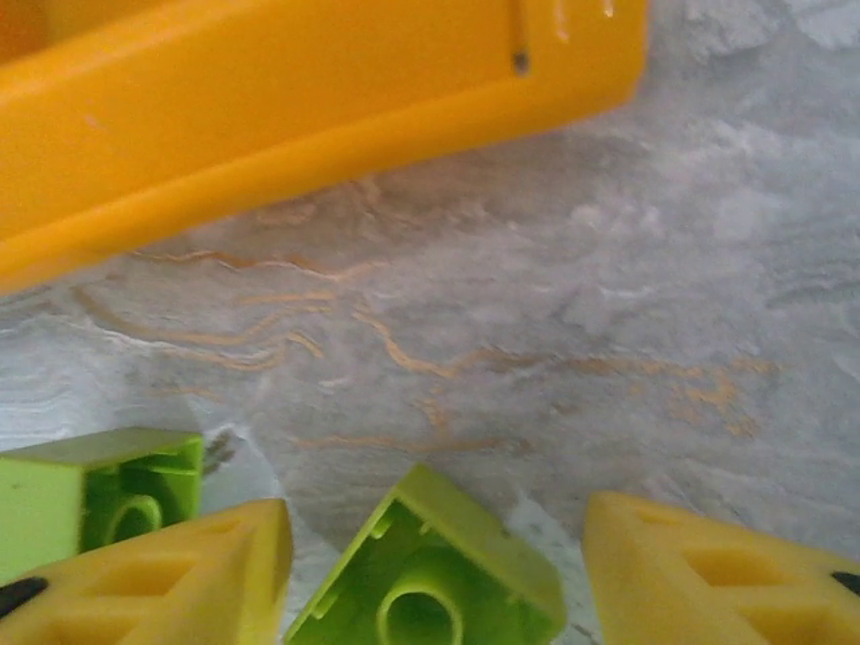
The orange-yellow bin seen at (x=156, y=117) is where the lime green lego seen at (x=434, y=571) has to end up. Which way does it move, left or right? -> left
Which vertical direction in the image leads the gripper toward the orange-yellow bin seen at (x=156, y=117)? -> up
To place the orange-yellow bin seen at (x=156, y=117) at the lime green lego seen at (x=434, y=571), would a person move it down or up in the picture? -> down
